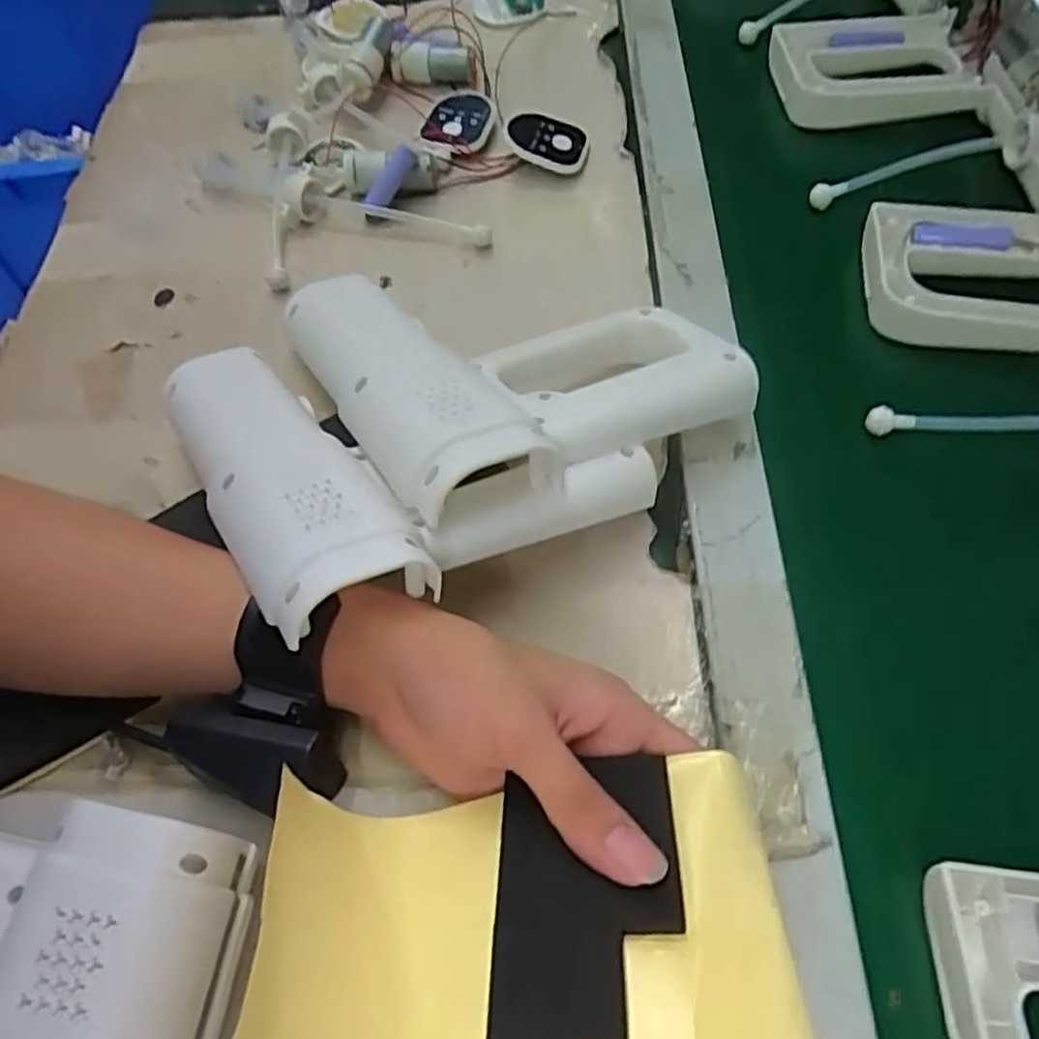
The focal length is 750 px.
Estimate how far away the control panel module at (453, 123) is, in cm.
53.2
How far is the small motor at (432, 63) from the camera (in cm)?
56.1
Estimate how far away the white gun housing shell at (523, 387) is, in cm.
40.0
